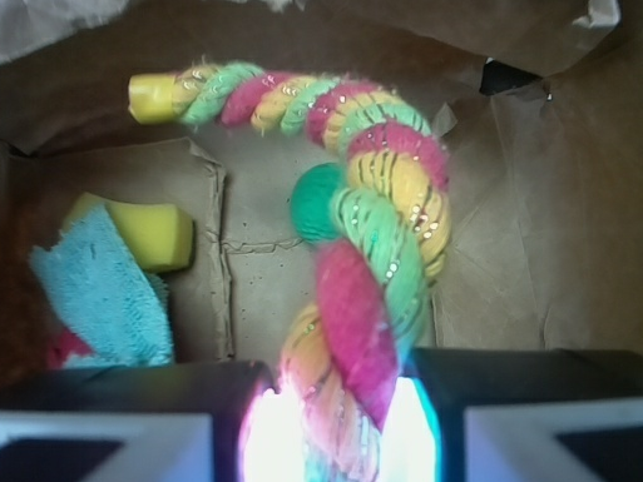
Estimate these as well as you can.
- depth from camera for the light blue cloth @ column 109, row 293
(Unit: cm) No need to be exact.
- Estimated at 15 cm.
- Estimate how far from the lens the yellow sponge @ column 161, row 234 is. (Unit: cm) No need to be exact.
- Around 17 cm.
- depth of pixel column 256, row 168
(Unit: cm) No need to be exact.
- Its depth is about 20 cm.
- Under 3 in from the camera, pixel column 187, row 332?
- no
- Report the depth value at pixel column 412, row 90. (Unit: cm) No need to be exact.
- About 21 cm.
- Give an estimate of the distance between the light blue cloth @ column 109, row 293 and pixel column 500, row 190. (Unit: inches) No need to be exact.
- Approximately 7 in.
